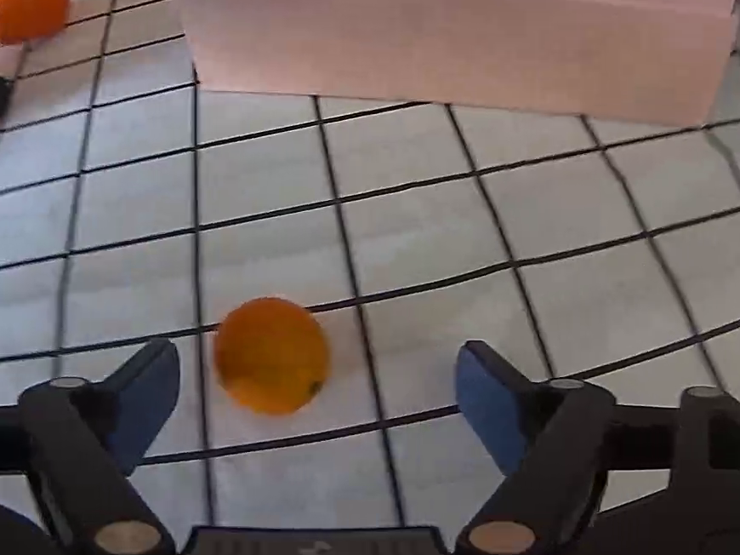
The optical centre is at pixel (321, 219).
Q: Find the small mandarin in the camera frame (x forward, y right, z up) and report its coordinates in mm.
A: (149, -11, -36)
